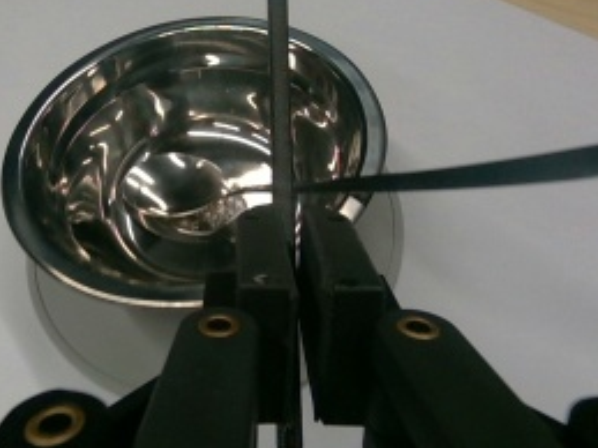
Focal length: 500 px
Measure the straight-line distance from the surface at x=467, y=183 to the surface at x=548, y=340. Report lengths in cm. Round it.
9 cm
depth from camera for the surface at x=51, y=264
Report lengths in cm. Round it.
15 cm
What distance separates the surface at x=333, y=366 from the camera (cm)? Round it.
8 cm
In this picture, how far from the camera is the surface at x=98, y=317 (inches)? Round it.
7 in
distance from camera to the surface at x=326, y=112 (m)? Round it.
0.20 m
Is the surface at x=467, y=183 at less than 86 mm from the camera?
no
